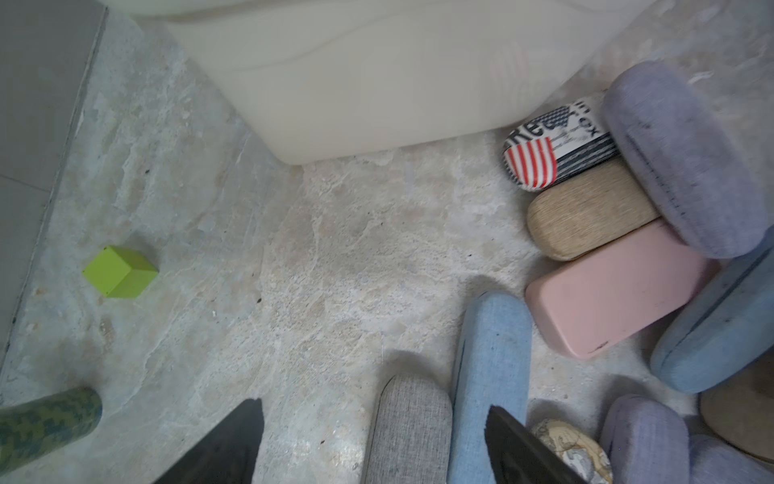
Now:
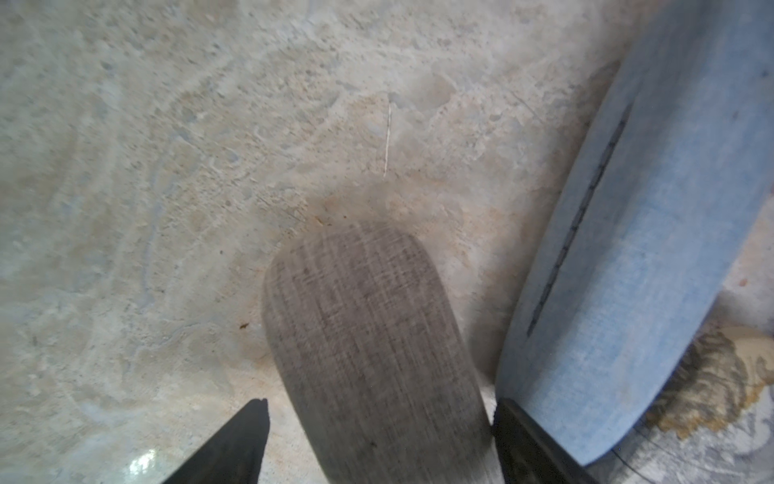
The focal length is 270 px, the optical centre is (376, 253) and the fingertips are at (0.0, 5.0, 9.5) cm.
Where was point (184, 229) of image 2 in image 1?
[299, 396]
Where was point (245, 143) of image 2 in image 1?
[325, 357]
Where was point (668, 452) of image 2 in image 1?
out of view
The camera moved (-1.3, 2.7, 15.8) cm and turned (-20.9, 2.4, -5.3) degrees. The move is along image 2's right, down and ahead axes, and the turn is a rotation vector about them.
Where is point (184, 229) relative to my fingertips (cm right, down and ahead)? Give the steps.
Match in image 1: (299, 396)
Lens distortion: small
Corrected for the turn = (299, 396) rotated by (20.9, -2.4, 5.3) degrees = (288, 280)
Parallax in x = 288 - 184 = 104 px
Pixels from centre = 288 - 376 = -88 px
Depth = (focal length · move right - pixels from centre · move ahead) / parallax = (270 · (-1.3) - (-88) · 15.8) / 104 = (-351 - (-1390.4)) / 104 = 1039.4 / 104 = 10.0 cm
Right of the camera = (x - centre x) · depth / focal length = (184 - 376) · 10.0 / 270 = -7.1 cm
Down from the camera = (y - centre y) · depth / focal length = (229 - 253) · 10.0 / 270 = -0.9 cm
Offset = (right, down, depth) - fingertips = (-7.1, -0.9, 10.0) - (0.0, 5.0, 9.5) = (-7.1, -5.9, 0.5) cm
If I closed now, would that point be between the fingertips? no
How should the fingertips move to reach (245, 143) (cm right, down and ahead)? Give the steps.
Match in image 1: (325, 357)
Lens distortion: small, but non-square pixels can throw off triangulation
Depth ≈ 9.6 cm
Right of the camera ≈ -4.6 cm
Down from the camera ≈ -3.7 cm
Offset = (right, down, depth) - fingertips = (-4.6, -3.7, 9.6) - (0.0, 5.0, 9.5) = (-4.6, -8.7, 0.1) cm
If I closed now, would that point be between the fingertips? no
